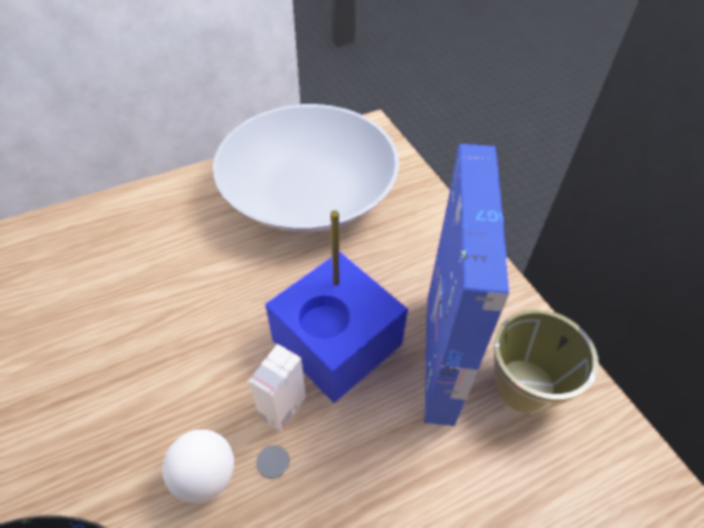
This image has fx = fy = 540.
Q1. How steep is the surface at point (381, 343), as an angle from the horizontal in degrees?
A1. ~90 deg.

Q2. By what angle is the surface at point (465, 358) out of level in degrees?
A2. ~90 deg.

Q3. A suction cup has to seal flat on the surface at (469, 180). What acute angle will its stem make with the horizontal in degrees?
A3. ~89 deg.

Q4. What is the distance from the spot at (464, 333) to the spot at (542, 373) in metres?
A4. ~0.141 m.

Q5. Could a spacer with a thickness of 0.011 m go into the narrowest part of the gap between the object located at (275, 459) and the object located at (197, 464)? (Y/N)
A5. Y.

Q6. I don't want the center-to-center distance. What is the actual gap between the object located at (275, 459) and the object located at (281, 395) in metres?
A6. ~0.009 m.

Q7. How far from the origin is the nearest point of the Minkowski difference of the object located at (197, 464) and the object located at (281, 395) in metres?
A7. ~0.027 m.

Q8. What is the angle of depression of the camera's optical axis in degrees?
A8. ~51 deg.

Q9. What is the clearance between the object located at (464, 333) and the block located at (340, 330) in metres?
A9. ~0.017 m.

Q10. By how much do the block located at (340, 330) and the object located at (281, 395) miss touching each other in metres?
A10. ~0.011 m.

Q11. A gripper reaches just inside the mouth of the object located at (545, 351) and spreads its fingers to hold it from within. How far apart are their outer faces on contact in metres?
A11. ~0.057 m.

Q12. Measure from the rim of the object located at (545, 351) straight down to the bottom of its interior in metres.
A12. ~0.045 m.

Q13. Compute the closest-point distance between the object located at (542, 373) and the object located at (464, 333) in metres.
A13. ~0.018 m.

